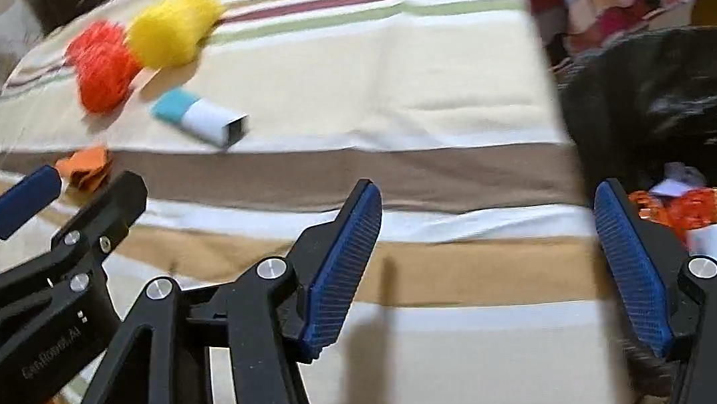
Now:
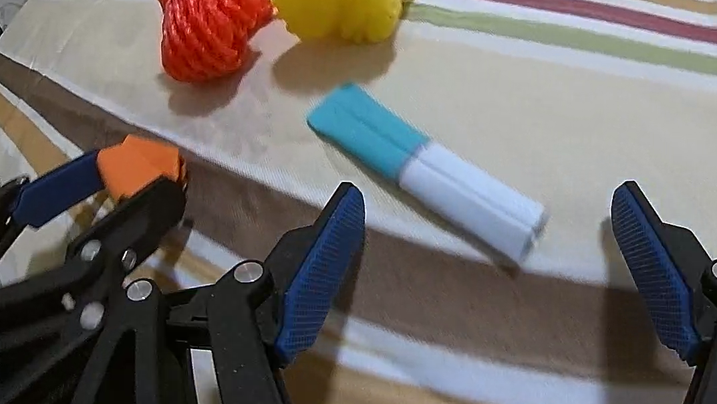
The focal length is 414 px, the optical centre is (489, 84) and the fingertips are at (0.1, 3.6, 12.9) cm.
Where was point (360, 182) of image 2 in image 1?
[169, 131]
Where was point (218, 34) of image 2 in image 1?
[106, 78]
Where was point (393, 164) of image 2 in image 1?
[179, 116]
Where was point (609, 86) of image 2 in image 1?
[308, 46]
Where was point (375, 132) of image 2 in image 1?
[176, 104]
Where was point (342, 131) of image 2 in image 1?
[163, 109]
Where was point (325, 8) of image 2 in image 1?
[156, 48]
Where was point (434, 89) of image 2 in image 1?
[213, 77]
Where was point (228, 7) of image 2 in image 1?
[110, 61]
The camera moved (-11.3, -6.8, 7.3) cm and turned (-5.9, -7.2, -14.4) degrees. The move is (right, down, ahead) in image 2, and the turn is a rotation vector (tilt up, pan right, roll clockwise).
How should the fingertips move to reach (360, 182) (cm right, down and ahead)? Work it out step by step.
In image 1: (169, 131)
Lens distortion: too large to triangulate
Depth ≈ 13.3 cm
Right of the camera ≈ -4.4 cm
Down from the camera ≈ 3.3 cm
Offset = (right, down, depth) − fingertips = (-4.4, 3.3, 13.3) − (0.1, 3.6, 12.9) = (-4.5, -0.3, 0.4) cm
Would the fingertips close on that exact spot? maybe
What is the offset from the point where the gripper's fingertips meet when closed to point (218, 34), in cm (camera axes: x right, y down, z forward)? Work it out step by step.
In image 1: (106, 78)
Lens distortion: too large to triangulate
Depth ≈ 14.4 cm
Right of the camera ≈ -11.2 cm
Down from the camera ≈ -2.1 cm
Offset = (right, down, depth) − fingertips = (-11.2, -2.1, 14.4) − (0.1, 3.6, 12.9) = (-11.3, -5.7, 1.5) cm
Would the fingertips close on that exact spot? no
